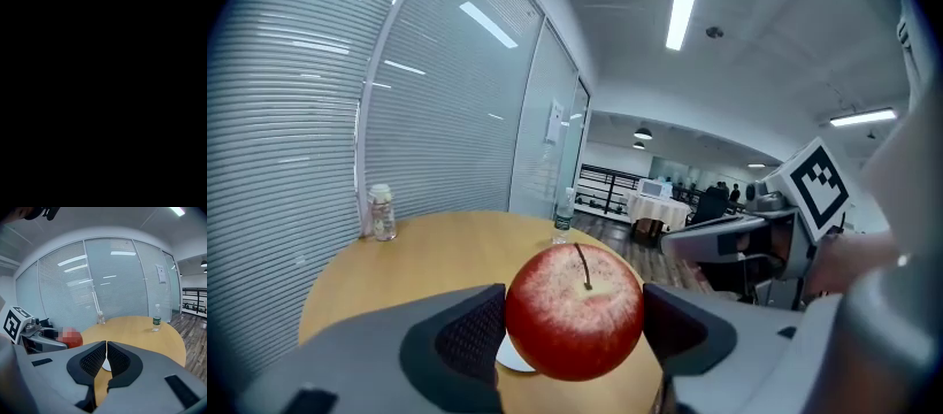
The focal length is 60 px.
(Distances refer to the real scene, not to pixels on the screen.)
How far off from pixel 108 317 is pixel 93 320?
0.911 feet

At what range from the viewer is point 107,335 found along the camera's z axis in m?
0.564

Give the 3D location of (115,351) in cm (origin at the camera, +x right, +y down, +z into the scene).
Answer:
(1.7, 6.0, 7.8)

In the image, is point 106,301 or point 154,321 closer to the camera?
point 154,321

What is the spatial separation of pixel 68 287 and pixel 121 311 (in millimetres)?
1036

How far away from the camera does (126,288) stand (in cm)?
103.9

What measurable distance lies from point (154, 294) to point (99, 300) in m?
1.257

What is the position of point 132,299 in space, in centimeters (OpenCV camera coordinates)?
(55.2, -21.5, 108.6)

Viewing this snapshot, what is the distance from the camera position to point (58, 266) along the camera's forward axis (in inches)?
33.26

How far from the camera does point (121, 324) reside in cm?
71.6

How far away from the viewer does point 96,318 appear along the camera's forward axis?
42.87 inches

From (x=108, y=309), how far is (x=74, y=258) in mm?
1120

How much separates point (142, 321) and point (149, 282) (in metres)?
1.011

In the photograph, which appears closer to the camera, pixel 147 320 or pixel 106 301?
pixel 147 320

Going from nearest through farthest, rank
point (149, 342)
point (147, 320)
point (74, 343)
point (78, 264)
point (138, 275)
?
point (74, 343)
point (149, 342)
point (147, 320)
point (78, 264)
point (138, 275)

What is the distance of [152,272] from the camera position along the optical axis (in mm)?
1034

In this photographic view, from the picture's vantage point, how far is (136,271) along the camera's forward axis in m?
0.999

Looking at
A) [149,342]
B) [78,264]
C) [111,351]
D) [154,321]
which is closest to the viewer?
[111,351]

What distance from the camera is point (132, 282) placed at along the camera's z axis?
1029mm

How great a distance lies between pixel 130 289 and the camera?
1050 millimetres

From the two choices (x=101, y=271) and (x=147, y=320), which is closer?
(x=147, y=320)

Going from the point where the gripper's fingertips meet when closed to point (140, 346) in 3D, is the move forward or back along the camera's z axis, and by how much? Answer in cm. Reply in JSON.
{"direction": "forward", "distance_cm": 22.0}

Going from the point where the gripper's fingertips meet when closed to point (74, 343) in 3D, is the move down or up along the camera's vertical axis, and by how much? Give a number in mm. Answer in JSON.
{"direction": "down", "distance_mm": 32}

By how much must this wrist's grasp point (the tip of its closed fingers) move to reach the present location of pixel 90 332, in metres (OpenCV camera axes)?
(-0.158, 0.206, 0.597)

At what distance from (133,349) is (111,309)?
1.018 m

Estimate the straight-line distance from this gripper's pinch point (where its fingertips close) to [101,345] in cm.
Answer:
1.4

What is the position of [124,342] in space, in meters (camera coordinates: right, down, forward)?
(0.154, 0.241, 0.409)
